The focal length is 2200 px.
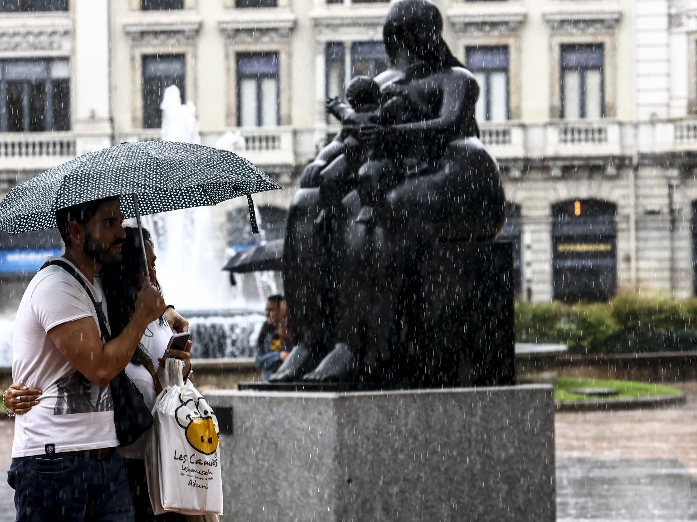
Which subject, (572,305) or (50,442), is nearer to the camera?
(50,442)

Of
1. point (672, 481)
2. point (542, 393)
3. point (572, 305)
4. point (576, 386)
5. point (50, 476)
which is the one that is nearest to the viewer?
point (50, 476)

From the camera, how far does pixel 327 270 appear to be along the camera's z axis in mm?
11612

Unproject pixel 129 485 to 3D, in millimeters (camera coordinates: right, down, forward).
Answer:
(-632, 649, 6367)

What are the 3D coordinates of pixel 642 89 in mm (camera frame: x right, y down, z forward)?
(7752, -4519, 58127)

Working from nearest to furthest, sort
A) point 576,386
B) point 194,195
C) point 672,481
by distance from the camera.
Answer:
point 194,195
point 672,481
point 576,386

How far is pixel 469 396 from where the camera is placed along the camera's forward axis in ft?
35.1

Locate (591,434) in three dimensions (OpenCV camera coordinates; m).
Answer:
(2.56, 1.83, 23.16)

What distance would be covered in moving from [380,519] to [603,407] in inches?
763

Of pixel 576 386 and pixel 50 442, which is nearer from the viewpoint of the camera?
pixel 50 442

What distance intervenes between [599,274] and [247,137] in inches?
397

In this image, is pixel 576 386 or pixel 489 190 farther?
pixel 576 386

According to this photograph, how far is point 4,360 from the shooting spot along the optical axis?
35752 mm

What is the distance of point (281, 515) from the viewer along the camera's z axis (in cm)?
1065

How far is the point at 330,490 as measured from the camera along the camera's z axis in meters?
10.2

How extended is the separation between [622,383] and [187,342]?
2982 cm

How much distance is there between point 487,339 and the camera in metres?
11.4

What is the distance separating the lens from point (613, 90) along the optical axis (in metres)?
58.7

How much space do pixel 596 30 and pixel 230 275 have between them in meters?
39.3

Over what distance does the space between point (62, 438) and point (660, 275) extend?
52696mm

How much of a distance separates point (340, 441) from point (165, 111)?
160ft

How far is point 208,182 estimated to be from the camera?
6863 mm

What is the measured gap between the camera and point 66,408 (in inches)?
239
